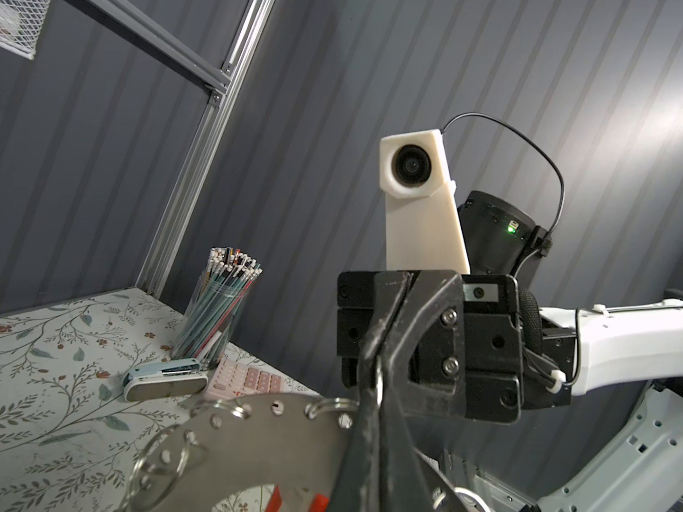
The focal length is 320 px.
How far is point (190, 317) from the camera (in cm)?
54.2
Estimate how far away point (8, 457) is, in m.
0.32
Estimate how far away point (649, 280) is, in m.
0.60
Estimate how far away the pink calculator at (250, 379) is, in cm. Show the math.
Physical size ≈ 12.6 cm
Opposite edges: (210, 379), (282, 379)
Size in pixels = 282 - 210 = 72 px
Depth = focal length × physical size / size in pixels = 320 × 12.6 / 72 = 56.0 cm
